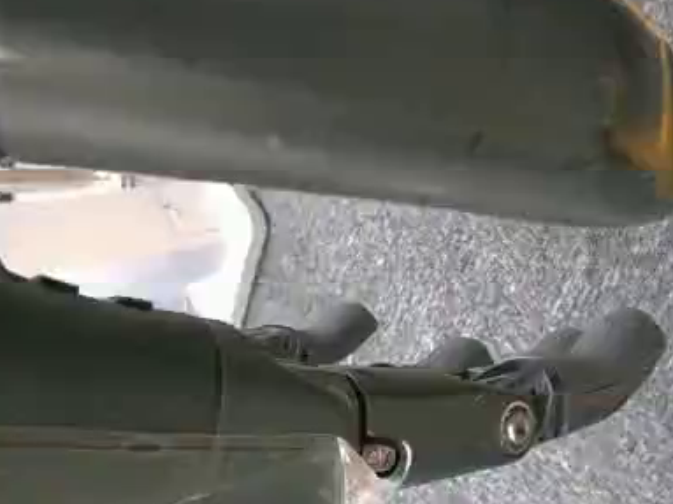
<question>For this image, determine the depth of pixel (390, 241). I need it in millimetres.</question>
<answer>Approx. 920 mm</answer>
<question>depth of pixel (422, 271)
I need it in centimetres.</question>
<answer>Approx. 87.2 cm</answer>
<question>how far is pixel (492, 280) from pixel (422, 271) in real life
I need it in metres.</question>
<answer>Approx. 0.114 m</answer>
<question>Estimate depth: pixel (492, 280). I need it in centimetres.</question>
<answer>Approx. 77.8 cm</answer>
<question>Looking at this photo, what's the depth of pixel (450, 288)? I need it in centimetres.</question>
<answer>Approx. 83.6 cm</answer>
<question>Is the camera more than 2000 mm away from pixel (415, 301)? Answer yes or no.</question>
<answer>No</answer>
